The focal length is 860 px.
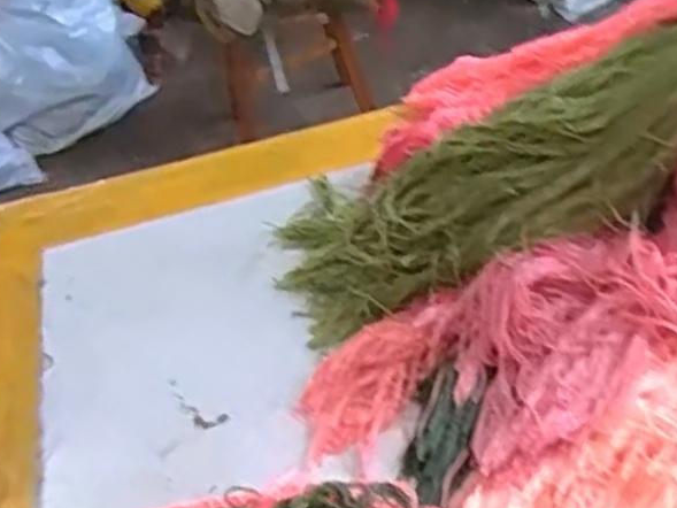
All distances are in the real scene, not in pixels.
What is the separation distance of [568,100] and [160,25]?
2.035m

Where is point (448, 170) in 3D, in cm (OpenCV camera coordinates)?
(7.3, -5.5, 56.4)

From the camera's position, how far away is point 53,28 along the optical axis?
6.963ft

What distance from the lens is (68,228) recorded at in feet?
2.323

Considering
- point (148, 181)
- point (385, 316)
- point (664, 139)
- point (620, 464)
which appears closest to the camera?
point (620, 464)

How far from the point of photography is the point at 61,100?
2038 millimetres

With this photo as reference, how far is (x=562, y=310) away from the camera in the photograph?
500 mm

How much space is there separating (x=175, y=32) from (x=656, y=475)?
221.0cm

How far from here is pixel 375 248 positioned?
581 mm

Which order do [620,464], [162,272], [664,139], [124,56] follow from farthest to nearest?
[124,56] → [162,272] → [664,139] → [620,464]

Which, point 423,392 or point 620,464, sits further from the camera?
point 423,392

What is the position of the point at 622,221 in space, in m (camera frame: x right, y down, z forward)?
(0.172, -0.020, 0.513)

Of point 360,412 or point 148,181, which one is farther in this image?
point 148,181

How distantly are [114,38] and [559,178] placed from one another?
1836 mm

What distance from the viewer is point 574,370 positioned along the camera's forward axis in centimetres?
47.0

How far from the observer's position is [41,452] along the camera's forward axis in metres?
0.535

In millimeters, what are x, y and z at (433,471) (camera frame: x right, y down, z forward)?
(52, 117, 471)

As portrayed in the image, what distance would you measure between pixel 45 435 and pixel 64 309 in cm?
11.5

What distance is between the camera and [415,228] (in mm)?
561

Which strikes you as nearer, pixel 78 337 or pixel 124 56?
pixel 78 337

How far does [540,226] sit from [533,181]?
0.030 metres

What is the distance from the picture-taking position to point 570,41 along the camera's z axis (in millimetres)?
645

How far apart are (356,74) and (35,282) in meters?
1.522
